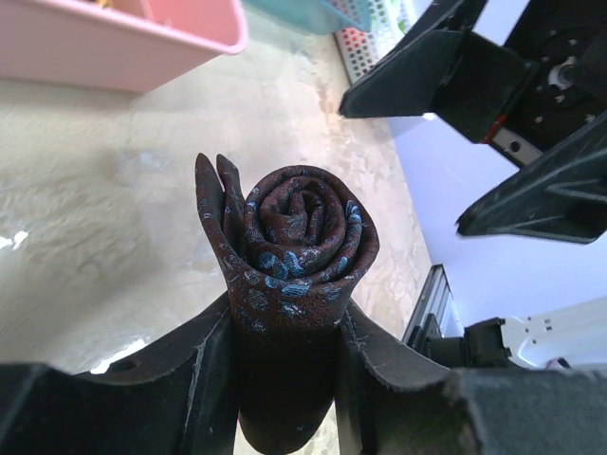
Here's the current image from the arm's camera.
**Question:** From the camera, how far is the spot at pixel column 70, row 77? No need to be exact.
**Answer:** 0.20 metres.

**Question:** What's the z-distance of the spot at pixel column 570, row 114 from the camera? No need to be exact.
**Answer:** 0.19 metres.

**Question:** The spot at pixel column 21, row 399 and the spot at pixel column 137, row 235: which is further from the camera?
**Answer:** The spot at pixel column 137, row 235.

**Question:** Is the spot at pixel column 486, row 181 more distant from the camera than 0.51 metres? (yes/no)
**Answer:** Yes.

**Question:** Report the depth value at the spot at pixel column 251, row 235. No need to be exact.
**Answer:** 0.11 metres.

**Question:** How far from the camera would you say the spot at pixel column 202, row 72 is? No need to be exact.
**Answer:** 0.32 metres.

